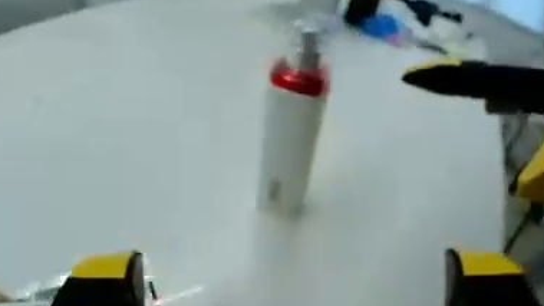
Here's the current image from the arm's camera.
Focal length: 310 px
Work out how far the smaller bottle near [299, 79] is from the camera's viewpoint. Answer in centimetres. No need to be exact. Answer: ~20 centimetres
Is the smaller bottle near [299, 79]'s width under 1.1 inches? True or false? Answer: false
